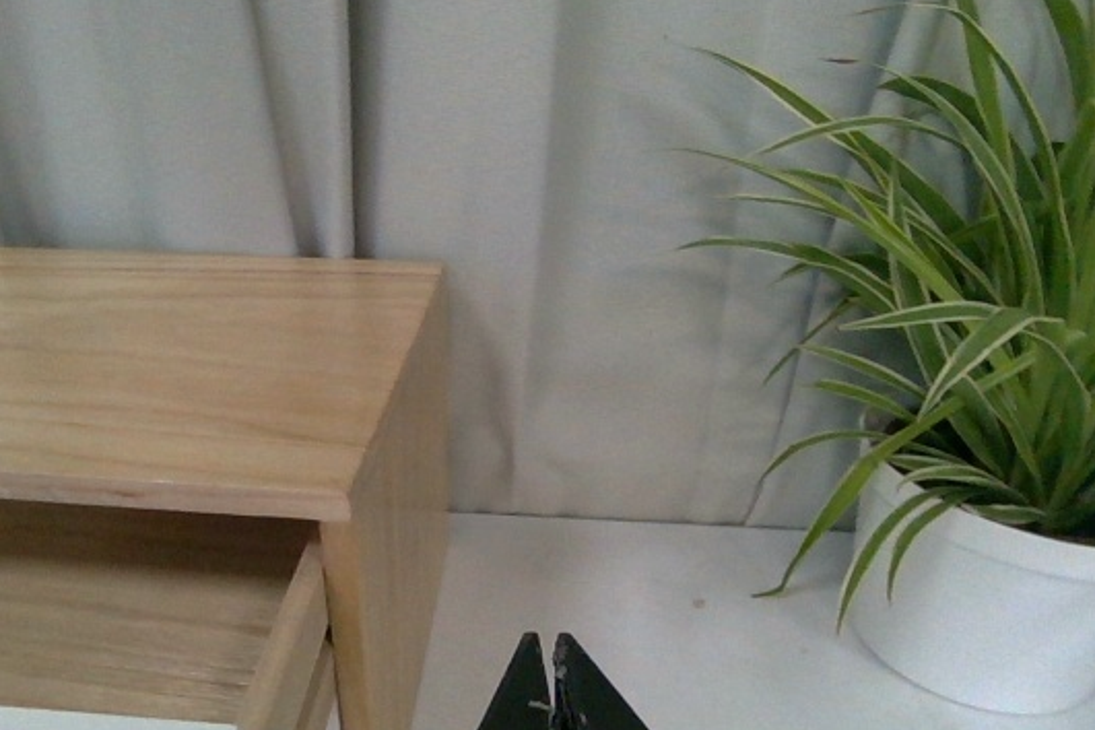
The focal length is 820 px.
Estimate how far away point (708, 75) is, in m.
0.462
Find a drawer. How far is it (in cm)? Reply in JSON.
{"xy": [116, 667], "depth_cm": 31.6}
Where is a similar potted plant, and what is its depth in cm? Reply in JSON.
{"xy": [982, 475], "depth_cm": 40.9}
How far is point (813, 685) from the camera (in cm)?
48.7
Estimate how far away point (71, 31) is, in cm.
46.6
